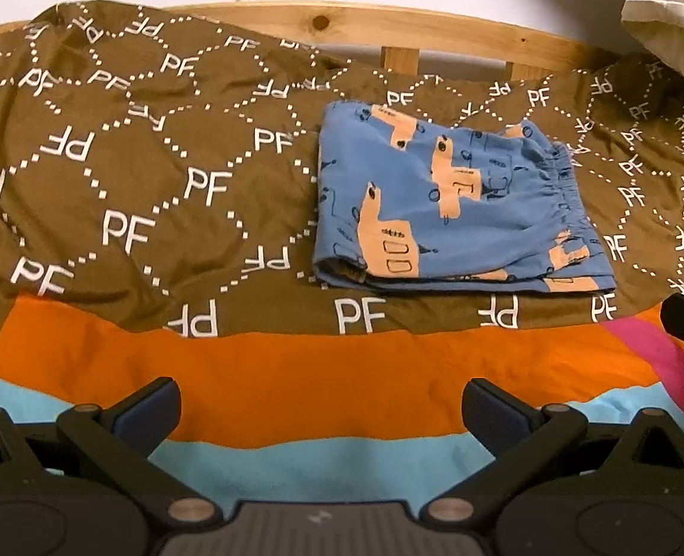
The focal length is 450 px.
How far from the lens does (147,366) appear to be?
205 millimetres

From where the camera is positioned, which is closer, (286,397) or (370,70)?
(286,397)

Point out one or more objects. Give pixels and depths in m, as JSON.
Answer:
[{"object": "bedspread", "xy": [127, 195], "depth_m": 0.247}]

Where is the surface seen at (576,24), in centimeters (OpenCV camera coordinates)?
(39.4, -41.6, 56.5)

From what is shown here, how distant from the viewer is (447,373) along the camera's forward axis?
0.799 feet

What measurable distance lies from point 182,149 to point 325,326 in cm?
16.1

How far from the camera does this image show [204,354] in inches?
8.92

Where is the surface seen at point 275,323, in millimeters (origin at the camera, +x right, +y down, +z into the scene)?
(-38, 26, 253)

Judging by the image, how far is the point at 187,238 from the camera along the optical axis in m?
0.267

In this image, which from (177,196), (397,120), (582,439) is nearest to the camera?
(582,439)

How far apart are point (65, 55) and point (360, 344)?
311mm

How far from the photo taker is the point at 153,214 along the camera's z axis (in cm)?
25.5

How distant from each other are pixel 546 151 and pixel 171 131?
29.5cm

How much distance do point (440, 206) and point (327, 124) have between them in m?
0.116

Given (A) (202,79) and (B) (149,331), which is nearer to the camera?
(B) (149,331)

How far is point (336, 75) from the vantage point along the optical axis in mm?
461

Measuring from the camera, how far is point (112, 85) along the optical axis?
29.7cm

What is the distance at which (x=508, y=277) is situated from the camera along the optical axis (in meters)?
0.269
